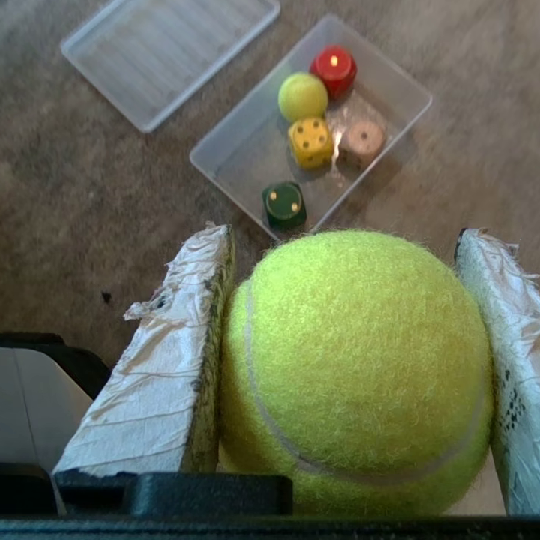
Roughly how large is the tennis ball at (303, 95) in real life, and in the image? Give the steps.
Actual size ~ 6.4 cm
Endpoints: (278, 100), (326, 91)
Apparent size = sqrt((326 - 278)**2 + (100 - 91)**2) = 49 px
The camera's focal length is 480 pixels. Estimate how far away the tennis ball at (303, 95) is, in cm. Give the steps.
Distance = focal length * actual size / apparent size = 480 * 6.4 / 49 = 62.7 cm
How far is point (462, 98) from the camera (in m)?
0.69
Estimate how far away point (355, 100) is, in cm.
68.2
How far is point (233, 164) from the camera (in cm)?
66.9
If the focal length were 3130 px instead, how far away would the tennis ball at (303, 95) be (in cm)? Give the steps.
Distance = focal length * actual size / apparent size = 3130 * 6.4 / 49 = 408.8 cm
